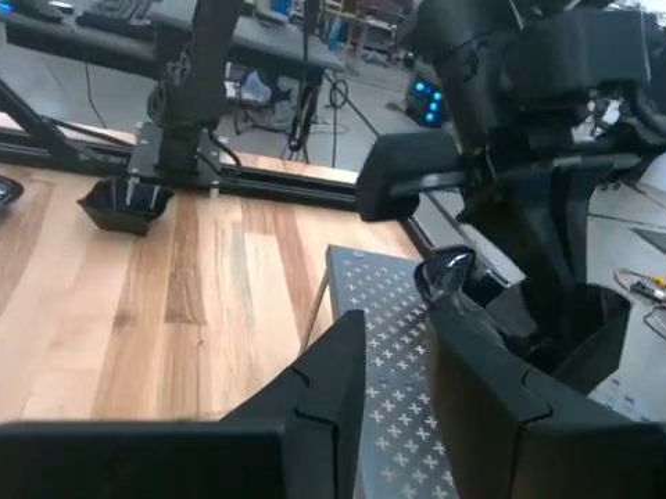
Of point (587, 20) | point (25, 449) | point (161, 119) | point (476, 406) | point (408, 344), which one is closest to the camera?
point (25, 449)

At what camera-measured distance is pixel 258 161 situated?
83.6 centimetres

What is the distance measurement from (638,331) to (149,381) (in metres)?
2.982

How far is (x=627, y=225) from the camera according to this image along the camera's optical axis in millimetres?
4107

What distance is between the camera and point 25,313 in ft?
1.339

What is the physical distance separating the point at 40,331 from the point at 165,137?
13.47 inches

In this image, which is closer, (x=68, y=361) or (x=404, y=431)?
(x=404, y=431)

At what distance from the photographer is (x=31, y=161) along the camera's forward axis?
625 millimetres

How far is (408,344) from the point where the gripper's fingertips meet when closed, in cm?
19.1

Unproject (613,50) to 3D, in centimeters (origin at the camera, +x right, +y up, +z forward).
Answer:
(13.1, 9.3, 20.3)

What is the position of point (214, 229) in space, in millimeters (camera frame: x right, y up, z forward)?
(-157, 27, 610)

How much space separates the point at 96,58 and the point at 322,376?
52.10 inches

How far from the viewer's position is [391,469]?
0.210m

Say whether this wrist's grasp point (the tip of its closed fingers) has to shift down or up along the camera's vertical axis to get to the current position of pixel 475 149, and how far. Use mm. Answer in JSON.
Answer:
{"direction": "up", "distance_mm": 73}

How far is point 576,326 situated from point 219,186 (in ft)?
1.858

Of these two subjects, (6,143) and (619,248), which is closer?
(6,143)

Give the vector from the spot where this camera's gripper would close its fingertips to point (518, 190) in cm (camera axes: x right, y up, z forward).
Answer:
(7.9, 5.0, 11.8)

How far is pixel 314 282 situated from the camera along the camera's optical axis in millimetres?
565

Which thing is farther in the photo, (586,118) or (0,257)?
(0,257)

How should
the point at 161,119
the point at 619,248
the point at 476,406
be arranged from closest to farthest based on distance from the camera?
the point at 476,406, the point at 161,119, the point at 619,248

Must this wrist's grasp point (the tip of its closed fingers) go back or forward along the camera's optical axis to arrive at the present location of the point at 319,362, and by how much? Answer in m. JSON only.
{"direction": "back", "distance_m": 0.032}

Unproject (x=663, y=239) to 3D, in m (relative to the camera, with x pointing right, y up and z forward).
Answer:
(2.986, 0.094, 3.892)

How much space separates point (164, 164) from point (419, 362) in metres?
0.524

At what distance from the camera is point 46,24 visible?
1.102 metres

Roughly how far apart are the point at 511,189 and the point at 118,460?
8.84 inches

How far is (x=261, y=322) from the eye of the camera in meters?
0.477

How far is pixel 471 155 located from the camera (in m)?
0.238
